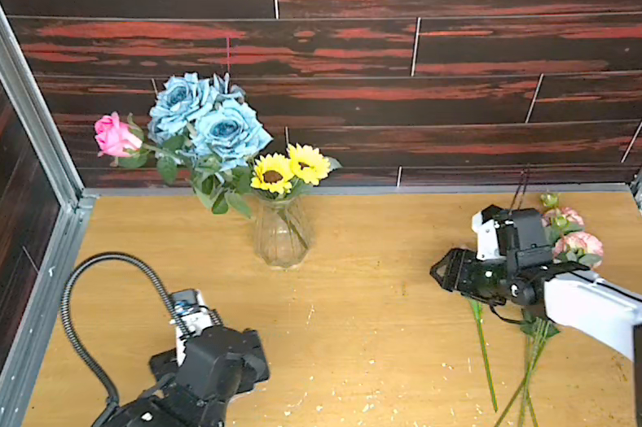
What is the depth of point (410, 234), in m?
1.149
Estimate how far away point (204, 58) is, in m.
1.007
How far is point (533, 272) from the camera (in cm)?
74.3
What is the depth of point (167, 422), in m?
0.583
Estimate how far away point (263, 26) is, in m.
0.957
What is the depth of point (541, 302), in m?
0.723
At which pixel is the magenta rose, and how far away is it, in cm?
(115, 137), 74.4 cm
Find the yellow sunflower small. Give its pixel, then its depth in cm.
(310, 163), 96.2 cm
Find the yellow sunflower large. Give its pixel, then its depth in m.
(271, 172), 0.964 m
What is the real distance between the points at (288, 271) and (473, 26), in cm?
52.4
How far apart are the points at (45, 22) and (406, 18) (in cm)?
58.6
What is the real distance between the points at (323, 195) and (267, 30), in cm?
36.4
